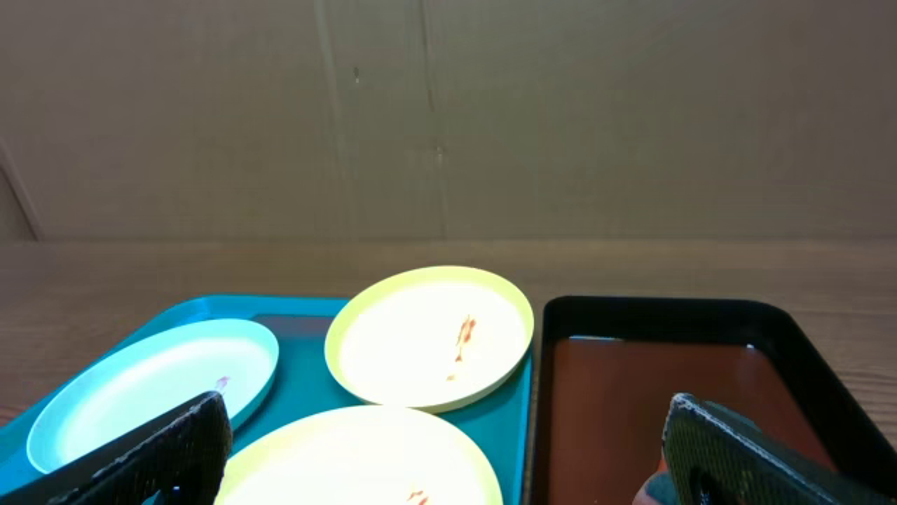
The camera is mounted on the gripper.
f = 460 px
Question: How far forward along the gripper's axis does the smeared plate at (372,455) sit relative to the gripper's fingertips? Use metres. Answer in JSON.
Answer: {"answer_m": 0.147}

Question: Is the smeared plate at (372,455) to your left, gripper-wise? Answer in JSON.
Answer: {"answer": true}

